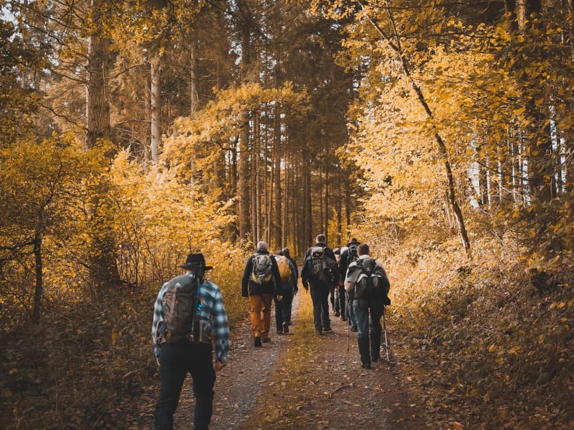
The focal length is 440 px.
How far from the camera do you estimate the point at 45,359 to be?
6347mm

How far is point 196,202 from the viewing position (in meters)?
13.4

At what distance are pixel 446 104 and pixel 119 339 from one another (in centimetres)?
747

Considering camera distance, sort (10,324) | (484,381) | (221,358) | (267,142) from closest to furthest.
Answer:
1. (221,358)
2. (484,381)
3. (10,324)
4. (267,142)

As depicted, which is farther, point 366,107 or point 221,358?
point 366,107

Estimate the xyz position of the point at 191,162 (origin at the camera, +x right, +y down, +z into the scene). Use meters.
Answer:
(-4.16, -2.28, 19.30)

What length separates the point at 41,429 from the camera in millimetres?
4688

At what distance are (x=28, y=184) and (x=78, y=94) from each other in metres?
12.5

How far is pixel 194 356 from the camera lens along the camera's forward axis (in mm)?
4221

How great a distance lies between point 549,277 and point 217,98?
17.0m

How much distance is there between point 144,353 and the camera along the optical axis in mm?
7196

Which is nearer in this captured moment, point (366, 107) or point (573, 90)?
point (573, 90)

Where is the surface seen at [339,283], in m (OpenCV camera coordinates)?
(1.38, 1.80, 11.47)

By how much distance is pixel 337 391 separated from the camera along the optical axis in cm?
623

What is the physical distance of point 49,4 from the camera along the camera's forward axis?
15.3m

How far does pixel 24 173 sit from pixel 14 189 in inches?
11.5

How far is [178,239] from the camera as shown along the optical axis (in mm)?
11699

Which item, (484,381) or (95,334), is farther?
(95,334)

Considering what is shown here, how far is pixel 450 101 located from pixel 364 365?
5283 millimetres

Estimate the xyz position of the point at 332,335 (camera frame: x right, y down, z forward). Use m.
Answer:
(1.05, 2.77, 10.06)

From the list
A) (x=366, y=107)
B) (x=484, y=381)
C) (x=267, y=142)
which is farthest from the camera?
(x=267, y=142)

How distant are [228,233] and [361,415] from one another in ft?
47.1

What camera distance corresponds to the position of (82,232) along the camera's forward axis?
26.2 feet
